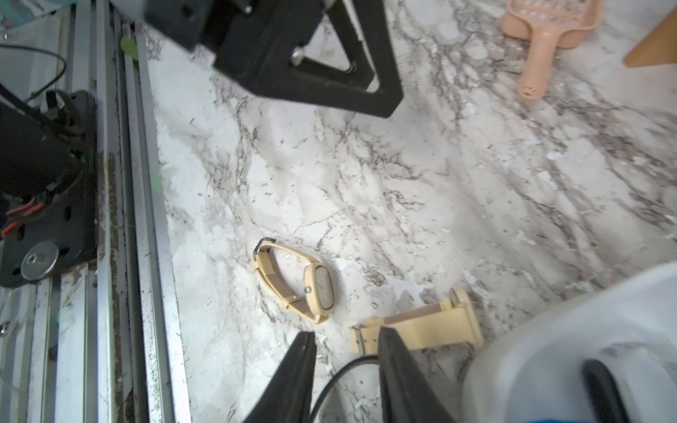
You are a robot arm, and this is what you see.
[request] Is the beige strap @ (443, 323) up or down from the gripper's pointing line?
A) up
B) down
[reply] B
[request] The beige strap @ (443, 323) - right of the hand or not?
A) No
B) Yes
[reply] B
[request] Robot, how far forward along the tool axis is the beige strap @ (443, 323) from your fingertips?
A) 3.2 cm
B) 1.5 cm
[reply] A
